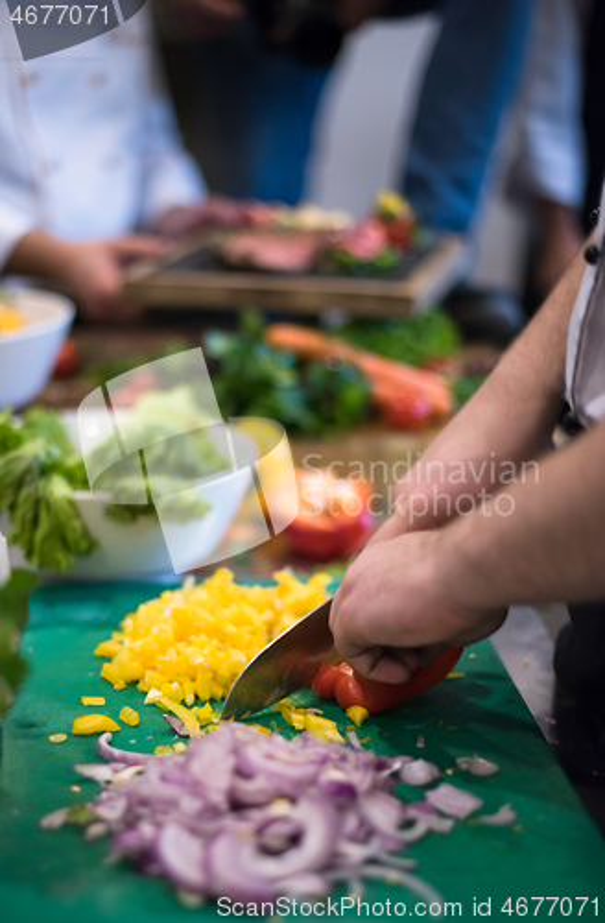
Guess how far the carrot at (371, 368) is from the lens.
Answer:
The carrot at (371, 368) sits about 1.490 m away.
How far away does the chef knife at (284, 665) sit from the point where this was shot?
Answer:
I'd say 0.825 m.
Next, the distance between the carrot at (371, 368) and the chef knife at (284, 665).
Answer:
That's roughly 0.708 m.
